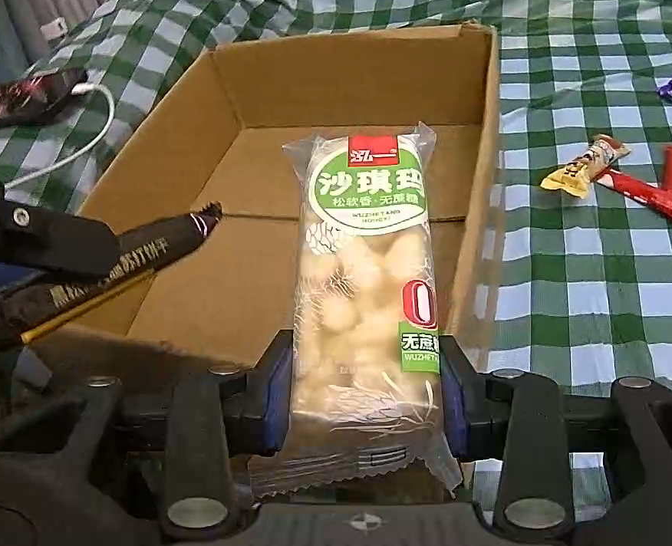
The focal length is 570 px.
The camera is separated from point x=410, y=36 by forty-seven centimetres.
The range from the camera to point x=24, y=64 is eighty-nine centimetres.
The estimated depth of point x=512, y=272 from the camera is forty-three centimetres.
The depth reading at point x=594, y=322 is thirty-eight centimetres.
